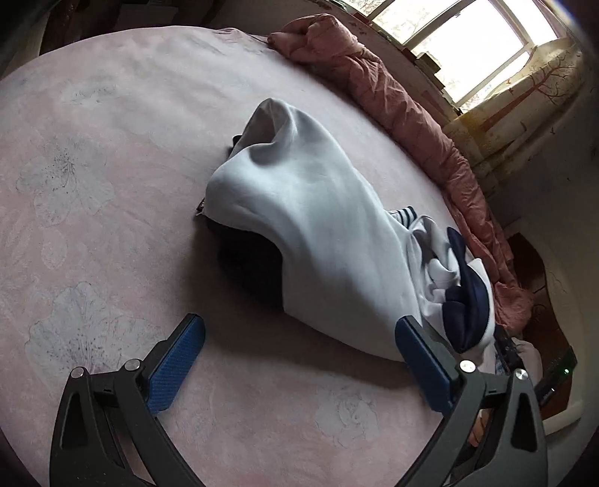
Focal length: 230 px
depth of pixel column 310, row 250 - 113 millimetres
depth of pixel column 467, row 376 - 54 millimetres
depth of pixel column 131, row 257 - 96 millimetres
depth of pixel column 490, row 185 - 956 millimetres
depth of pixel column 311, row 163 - 136 millimetres
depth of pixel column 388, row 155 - 558 millimetres
